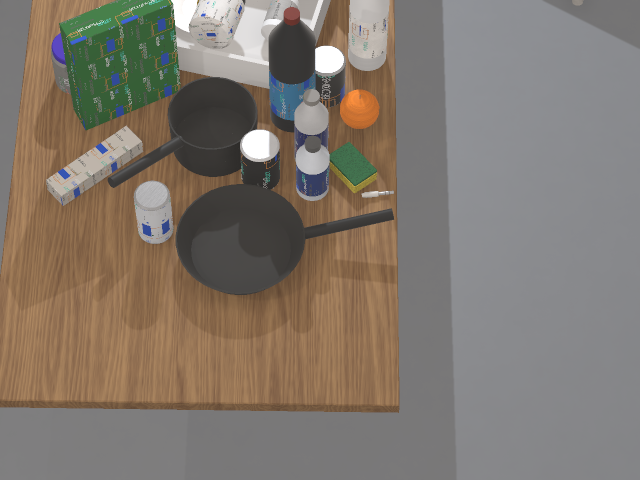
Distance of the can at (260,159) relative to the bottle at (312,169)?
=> 0.1 m
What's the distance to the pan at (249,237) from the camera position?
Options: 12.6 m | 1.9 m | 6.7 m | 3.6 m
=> 3.6 m
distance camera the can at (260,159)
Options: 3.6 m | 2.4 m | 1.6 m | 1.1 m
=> 3.6 m
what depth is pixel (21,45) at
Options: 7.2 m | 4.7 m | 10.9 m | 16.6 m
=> 4.7 m
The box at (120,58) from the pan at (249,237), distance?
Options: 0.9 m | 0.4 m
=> 0.4 m
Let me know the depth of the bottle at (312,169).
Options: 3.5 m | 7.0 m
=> 3.5 m
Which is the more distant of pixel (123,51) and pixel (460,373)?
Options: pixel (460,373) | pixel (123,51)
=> pixel (460,373)
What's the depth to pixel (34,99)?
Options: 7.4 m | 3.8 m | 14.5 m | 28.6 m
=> 3.8 m
